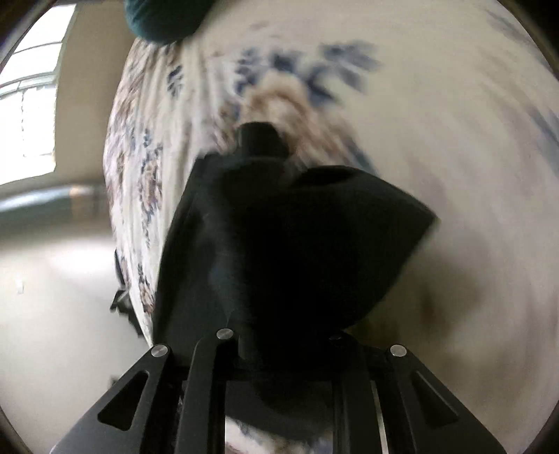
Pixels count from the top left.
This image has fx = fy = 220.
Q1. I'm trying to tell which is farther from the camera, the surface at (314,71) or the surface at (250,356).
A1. The surface at (314,71).

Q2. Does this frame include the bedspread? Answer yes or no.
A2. Yes.

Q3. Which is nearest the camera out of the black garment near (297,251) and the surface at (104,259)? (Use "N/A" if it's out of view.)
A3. The black garment near (297,251).

